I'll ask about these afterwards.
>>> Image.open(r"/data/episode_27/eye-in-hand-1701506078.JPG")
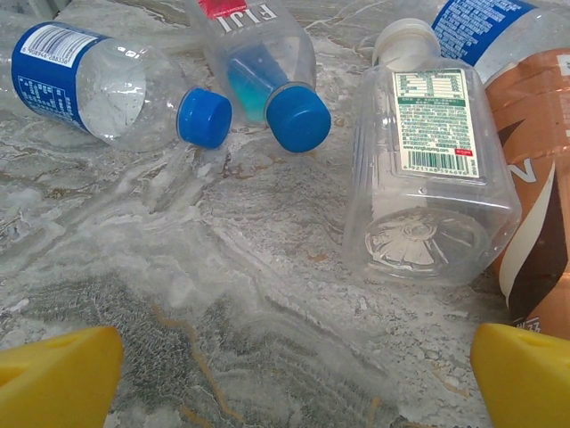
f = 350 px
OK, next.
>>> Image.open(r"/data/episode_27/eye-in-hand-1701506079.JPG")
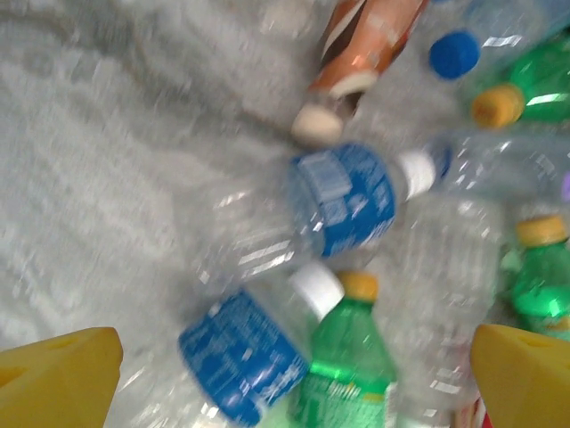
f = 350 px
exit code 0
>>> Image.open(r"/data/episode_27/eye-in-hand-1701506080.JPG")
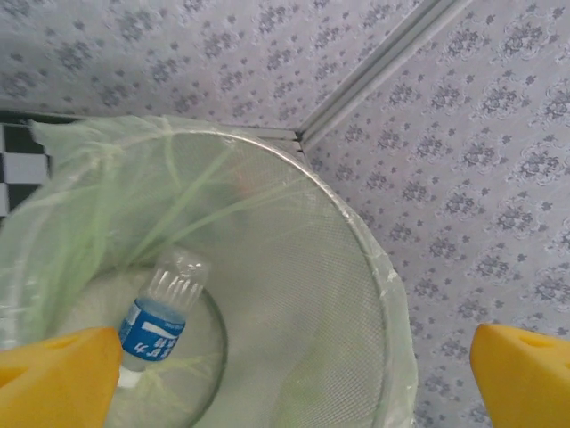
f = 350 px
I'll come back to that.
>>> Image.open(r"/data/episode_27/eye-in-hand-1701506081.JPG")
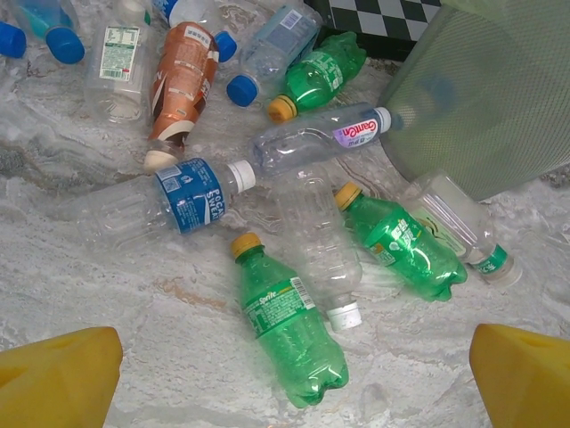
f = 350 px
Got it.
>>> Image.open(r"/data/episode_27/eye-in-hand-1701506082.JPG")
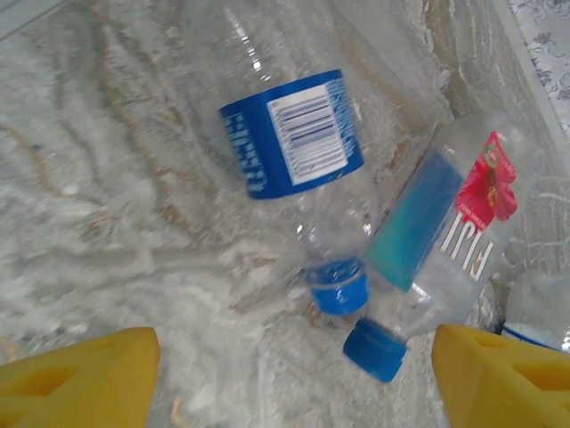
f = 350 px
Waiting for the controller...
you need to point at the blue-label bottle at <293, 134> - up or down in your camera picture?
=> up
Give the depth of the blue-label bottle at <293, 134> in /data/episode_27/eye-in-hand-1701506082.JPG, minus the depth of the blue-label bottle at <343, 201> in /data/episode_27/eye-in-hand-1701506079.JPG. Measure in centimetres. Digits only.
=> -5.7
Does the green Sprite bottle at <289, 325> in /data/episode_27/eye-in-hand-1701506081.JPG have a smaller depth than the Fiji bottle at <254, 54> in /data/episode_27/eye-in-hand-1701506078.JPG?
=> no
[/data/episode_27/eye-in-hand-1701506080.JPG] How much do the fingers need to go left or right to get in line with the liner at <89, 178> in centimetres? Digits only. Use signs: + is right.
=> -12.2
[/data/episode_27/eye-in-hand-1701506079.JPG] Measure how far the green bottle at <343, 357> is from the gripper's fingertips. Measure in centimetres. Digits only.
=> 12.6
